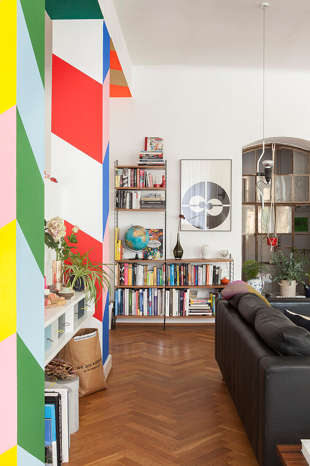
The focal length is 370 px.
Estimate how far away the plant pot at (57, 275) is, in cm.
265.8
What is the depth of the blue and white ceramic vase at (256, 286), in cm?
511.7
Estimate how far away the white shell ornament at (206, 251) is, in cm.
502.7
